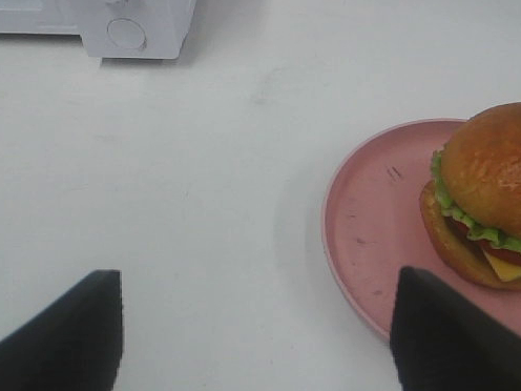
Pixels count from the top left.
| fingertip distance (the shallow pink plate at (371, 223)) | 282 mm |
